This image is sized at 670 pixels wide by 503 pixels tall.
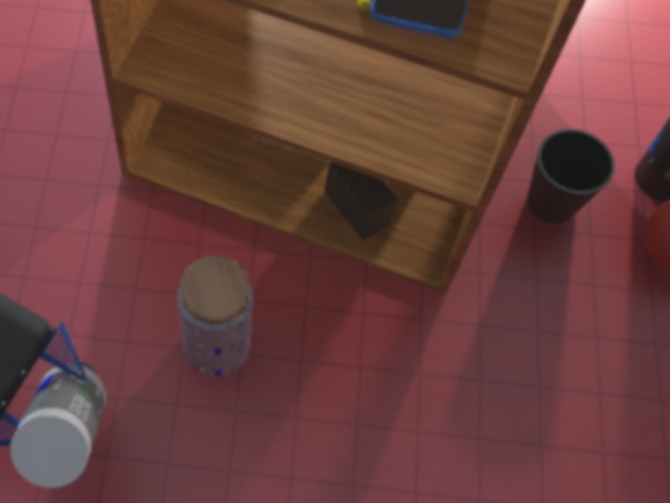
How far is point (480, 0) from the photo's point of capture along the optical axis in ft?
2.568

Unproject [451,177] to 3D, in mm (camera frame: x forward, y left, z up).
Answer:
(912, -103, 66)

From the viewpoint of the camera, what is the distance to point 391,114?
0.937 m

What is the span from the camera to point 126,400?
977 millimetres

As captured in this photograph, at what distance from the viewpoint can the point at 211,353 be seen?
3.062 feet

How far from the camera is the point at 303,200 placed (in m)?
1.085

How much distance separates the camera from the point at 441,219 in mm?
1091

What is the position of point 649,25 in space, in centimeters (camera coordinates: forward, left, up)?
(124.8, -37.4, 27.1)

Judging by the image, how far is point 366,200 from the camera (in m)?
1.024

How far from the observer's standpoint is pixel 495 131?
93.9 cm

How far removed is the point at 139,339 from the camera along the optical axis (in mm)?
1007

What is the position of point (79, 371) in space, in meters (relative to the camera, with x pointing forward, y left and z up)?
(0.869, 0.225, -0.106)
